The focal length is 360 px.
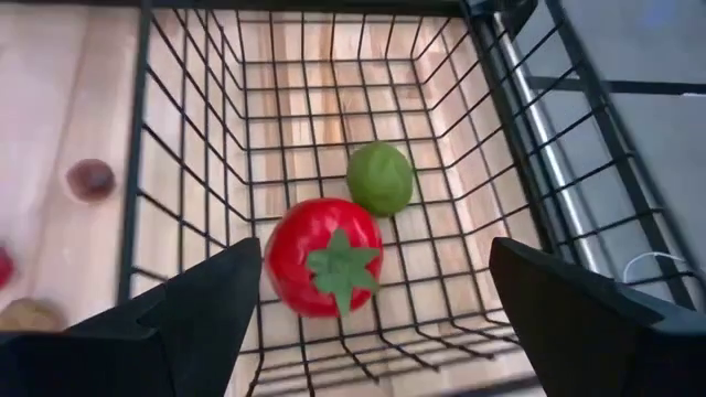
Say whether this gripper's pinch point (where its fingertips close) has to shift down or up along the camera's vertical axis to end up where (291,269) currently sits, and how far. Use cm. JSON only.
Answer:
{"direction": "down", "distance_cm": 1.9}

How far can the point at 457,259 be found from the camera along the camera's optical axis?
0.264m

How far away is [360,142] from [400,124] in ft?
0.139

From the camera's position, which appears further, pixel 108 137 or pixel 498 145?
pixel 498 145

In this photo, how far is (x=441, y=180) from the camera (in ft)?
0.948

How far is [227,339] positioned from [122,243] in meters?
0.060

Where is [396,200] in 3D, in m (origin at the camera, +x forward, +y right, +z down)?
(0.237, 0.029, 0.003)

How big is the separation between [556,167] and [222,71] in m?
0.285

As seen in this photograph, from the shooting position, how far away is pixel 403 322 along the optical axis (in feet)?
0.791

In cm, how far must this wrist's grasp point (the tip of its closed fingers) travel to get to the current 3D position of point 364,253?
8.3

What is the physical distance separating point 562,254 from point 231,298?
0.258m

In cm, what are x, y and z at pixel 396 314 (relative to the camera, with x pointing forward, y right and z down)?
(24.2, 3.0, 8.0)

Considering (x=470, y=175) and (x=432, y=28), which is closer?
(x=470, y=175)

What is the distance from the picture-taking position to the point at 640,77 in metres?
1.655

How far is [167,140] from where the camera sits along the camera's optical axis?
0.880 feet

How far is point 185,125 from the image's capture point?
275 mm

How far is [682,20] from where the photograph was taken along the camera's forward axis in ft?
6.175

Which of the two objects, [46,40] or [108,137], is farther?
[46,40]

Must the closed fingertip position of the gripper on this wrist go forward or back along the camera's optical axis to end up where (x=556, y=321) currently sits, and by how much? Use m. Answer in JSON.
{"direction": "back", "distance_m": 0.030}

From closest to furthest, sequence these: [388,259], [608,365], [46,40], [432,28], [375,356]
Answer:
1. [608,365]
2. [375,356]
3. [388,259]
4. [46,40]
5. [432,28]

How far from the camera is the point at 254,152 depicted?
274mm

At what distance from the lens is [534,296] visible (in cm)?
8.6

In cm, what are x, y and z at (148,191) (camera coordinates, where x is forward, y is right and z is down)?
(25.1, -14.2, -0.3)

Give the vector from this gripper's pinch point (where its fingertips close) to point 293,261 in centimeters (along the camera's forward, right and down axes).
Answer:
(7.7, -4.0, 1.5)

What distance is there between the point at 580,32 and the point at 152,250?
211.1 cm

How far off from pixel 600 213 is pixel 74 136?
1551 millimetres

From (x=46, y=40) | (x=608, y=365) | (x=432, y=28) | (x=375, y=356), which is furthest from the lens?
(x=432, y=28)
